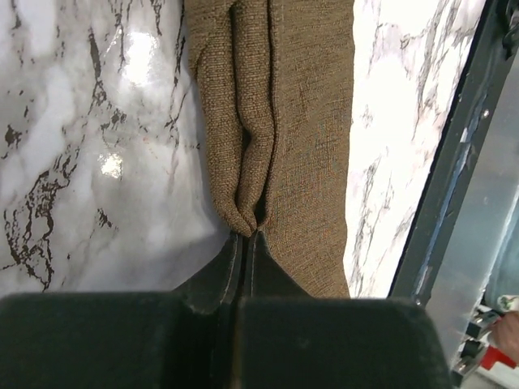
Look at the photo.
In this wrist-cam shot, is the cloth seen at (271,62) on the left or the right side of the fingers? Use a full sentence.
In this image, the cloth sits on the gripper's right.
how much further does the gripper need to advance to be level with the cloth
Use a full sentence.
The axial distance from the jaws to the cloth is 1.4 in.
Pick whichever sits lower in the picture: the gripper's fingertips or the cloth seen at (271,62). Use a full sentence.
In the picture, the gripper's fingertips appear lower than the cloth seen at (271,62).
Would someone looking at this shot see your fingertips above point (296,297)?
Yes.
